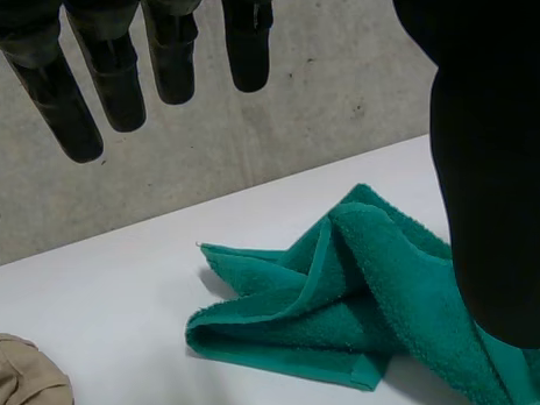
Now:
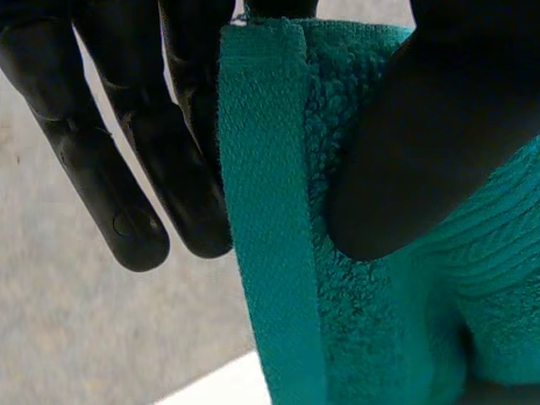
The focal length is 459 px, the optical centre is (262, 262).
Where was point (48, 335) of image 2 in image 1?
[15, 145]
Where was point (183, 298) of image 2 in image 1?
[154, 135]
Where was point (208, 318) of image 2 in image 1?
[177, 160]
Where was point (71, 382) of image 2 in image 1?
[36, 195]
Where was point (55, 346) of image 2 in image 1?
[22, 157]
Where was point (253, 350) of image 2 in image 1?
[214, 200]
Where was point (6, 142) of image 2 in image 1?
out of view
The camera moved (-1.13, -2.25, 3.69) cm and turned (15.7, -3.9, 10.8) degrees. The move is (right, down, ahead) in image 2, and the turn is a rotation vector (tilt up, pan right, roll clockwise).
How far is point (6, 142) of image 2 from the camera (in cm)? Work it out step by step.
In image 1: out of view, so can't triangulate
Depth ≈ 57.6 cm
